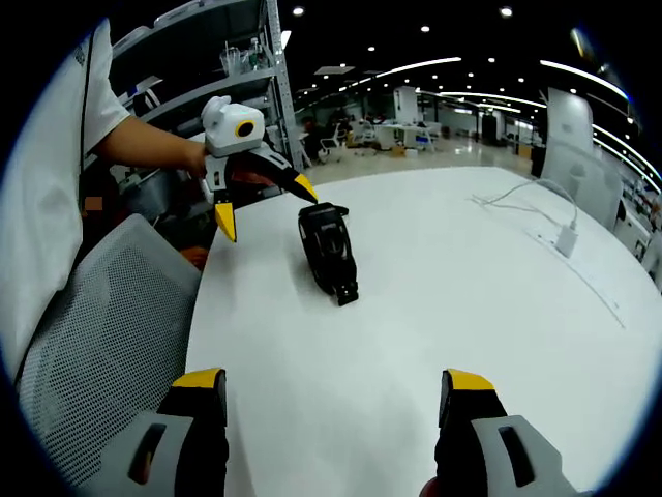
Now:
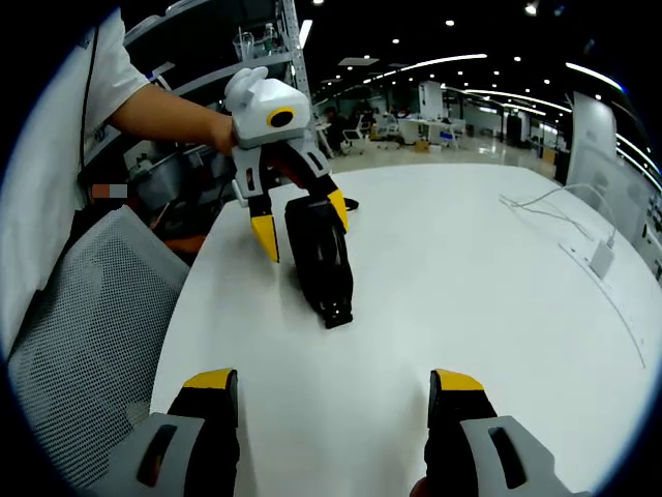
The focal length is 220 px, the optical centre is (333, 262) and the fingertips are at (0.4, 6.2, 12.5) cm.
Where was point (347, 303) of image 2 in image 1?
[354, 284]
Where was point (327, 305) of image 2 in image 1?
[337, 288]
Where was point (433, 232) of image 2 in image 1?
[414, 229]
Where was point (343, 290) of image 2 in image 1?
[350, 276]
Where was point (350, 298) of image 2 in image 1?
[355, 281]
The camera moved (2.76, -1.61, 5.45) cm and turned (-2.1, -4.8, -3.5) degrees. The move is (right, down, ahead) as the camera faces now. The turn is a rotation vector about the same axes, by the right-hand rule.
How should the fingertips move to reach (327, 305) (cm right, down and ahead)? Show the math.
Match in image 1: (337, 288)
Lens distortion: small
Without the rotation = (337, 288) rotated by (2.1, 4.8, 3.5) degrees = (354, 281)
Disparity in x = 354 - 327 = 27 px
Pixels from centre = 354 - 333 = 21 px
Depth = (focal length * move right - pixels from centre * move ahead) / disparity = (220 * 2.76 - 21 * 5.45) / 27 = (607.2 - 114.45) / 27 = 492.75 / 27 = 18.2 cm
Right of the camera = (x - centre x) * depth / focal length = (327 - 333) * 18.2 / 220 = -0.5 cm
Down from the camera = (y - centre y) * depth / focal length = (305 - 262) * 18.2 / 220 = 3.6 cm
Offset = (right, down, depth) - fingertips = (-0.5, 3.6, 18.2) - (0.4, 6.2, 12.5) = (-0.9, -2.6, 5.7) cm
Between the fingers? no
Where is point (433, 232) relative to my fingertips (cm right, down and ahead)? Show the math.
Match in image 1: (414, 229)
Lens distortion: small
Without the rotation = (414, 229) rotated by (2.1, 4.8, 3.5) degrees = (438, 225)
Disparity in y = 225 - 232 = -7 px, too small to triangulate
Estimated depth ~ 26.4 cm
Right of the camera ~ 13.1 cm
Down from the camera ~ -4.0 cm
Offset = (right, down, depth) - fingertips = (13.1, -4.0, 26.4) - (0.4, 6.2, 12.5) = (12.7, -10.2, 13.9) cm
Between the fingers? no
